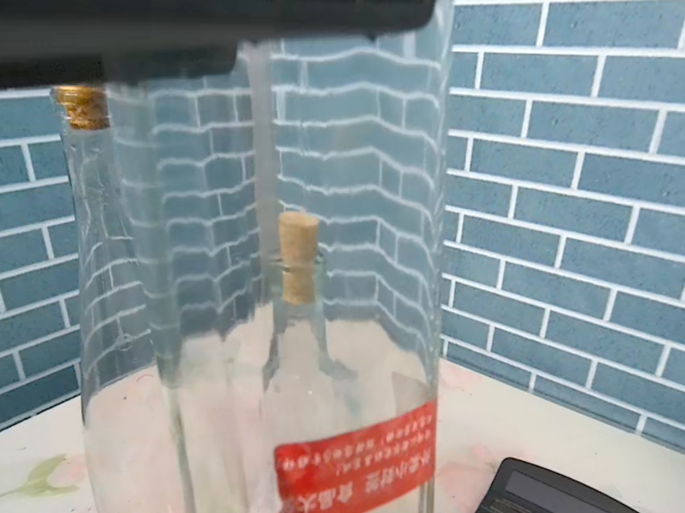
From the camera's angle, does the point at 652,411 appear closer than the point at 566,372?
Yes

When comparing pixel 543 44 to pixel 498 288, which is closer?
pixel 543 44

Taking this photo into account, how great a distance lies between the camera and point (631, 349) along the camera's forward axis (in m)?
0.57

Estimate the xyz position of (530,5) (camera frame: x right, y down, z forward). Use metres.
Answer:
(0.190, -0.232, 0.578)

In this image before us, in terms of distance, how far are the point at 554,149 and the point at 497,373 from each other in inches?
10.75

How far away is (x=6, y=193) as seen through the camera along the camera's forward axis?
0.56 metres

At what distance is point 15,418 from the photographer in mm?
597

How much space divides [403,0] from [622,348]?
0.59 m

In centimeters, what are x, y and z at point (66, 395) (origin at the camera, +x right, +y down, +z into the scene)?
(-35.6, 17.0, 64.3)

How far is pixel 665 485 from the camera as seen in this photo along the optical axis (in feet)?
1.58

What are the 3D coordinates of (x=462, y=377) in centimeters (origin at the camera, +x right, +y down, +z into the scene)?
(15.5, 15.0, 65.9)

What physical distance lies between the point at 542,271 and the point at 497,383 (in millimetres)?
140

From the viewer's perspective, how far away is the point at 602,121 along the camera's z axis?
0.55 m

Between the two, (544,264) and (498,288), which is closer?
(544,264)

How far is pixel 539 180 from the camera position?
0.60m

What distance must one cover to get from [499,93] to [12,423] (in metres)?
0.67

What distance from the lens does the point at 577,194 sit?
0.58 meters

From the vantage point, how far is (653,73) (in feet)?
1.69

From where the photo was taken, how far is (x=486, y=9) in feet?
1.99

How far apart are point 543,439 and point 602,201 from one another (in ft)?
0.79

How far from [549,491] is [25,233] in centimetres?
58.9
